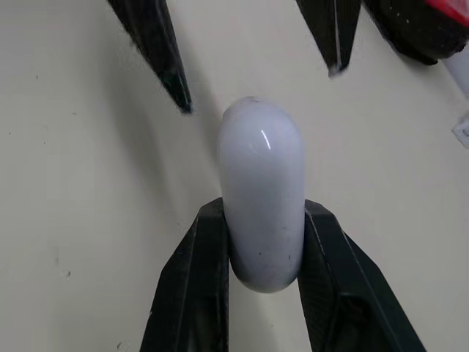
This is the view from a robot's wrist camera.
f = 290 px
Question: I'd like the real length of the item at pixel (262, 162), please. (Unit: centimetres) Roughly is fine. Answer in JSON.
Answer: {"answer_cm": 5}

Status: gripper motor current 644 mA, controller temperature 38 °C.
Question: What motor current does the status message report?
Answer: 644 mA

Question: the item at pixel (262, 162), width
(Unit: centimetres) Roughly is fine. Answer in JSON.
Answer: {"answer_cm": 2}

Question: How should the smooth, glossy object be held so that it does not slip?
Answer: Gently but firmly, by its sides

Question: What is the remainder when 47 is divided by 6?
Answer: Five

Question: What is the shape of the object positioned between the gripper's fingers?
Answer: An elongated, rounded capsule shape

Question: Find the depth of the item at pixel (262, 162). (Unit: centimetres) Roughly is fine. Answer in JSON.
Answer: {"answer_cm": 6}

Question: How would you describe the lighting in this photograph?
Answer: The lighting is rather dim and soft, with faint shadows on the pale surface.

